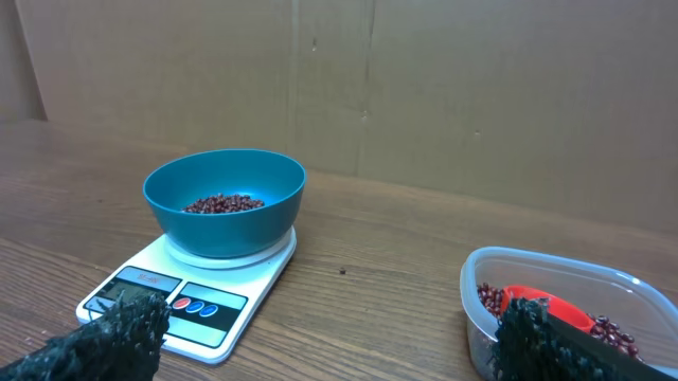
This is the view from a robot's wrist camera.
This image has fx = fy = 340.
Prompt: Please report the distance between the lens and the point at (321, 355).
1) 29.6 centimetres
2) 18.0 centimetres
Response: 1

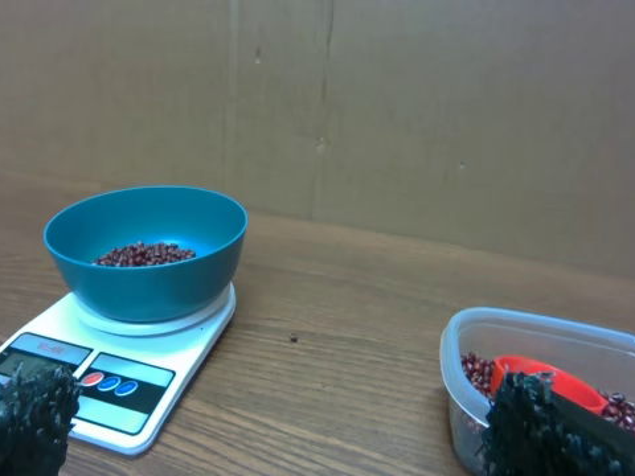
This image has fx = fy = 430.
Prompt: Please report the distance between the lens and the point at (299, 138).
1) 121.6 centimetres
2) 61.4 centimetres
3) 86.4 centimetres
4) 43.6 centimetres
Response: 2

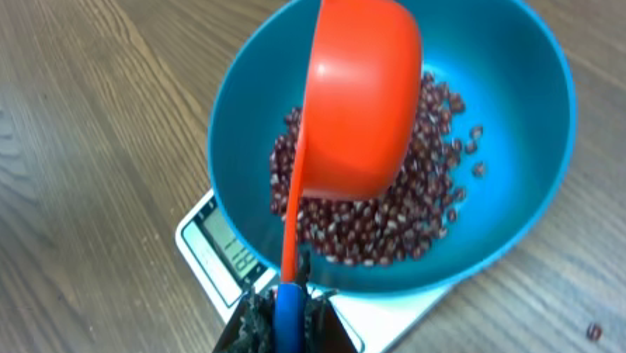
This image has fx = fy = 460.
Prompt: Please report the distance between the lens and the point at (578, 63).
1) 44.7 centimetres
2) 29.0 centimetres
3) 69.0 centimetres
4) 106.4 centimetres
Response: 2

